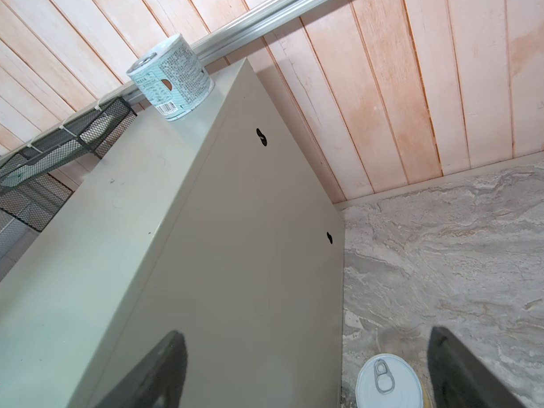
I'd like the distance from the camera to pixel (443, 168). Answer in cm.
54.2cm.

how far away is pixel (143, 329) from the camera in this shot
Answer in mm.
194mm.

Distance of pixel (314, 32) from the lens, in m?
0.428m.

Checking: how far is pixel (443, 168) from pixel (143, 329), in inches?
21.8in.

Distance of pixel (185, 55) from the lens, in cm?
33.0cm.

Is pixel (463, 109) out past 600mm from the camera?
Nope.

